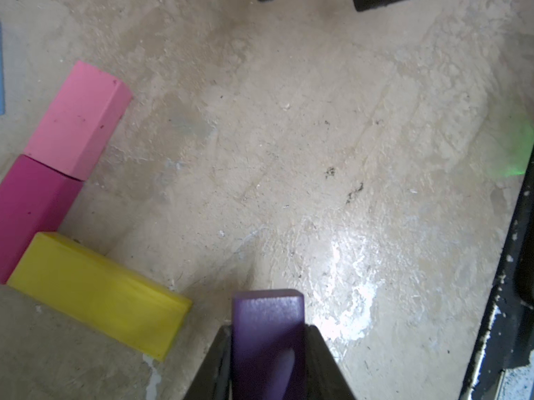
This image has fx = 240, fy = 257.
What size is the yellow block at (97, 291) along its longest edge? No need to be exact.
It's 90mm long.

From where the camera stands, is the yellow block at (97, 291) or the purple block at (266, 309) closer?
It's the purple block.

